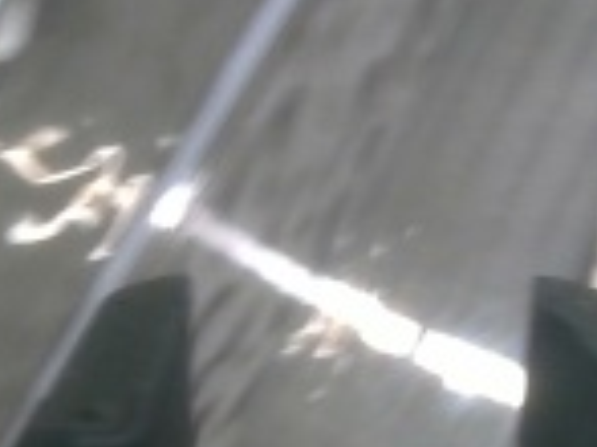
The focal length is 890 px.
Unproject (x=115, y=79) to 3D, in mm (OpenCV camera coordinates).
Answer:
(-36, -28, 174)

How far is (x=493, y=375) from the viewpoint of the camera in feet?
0.588

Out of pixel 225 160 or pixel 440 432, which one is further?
pixel 440 432

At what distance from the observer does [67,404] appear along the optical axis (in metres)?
0.076

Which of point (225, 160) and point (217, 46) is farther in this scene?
point (217, 46)

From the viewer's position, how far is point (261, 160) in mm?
141

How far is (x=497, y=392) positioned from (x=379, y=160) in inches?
2.22

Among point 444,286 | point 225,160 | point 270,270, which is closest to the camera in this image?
point 225,160

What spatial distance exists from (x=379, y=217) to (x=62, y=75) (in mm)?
74

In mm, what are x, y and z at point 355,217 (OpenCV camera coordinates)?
(12, -1, 196)

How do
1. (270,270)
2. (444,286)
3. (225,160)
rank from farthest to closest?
(444,286) > (270,270) > (225,160)

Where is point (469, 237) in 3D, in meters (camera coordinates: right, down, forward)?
(0.036, 0.003, 0.191)

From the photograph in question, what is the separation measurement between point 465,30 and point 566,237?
55mm

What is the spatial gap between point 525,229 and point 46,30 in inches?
4.12

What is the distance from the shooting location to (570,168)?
0.193 meters

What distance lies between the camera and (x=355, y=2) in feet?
0.484

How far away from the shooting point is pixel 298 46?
0.135m

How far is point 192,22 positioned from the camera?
193 mm

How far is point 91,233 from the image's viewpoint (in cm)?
18.8

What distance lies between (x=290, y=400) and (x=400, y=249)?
0.040m

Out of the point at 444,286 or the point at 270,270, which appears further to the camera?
the point at 444,286

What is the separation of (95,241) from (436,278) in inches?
2.91

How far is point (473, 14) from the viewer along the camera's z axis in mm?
210
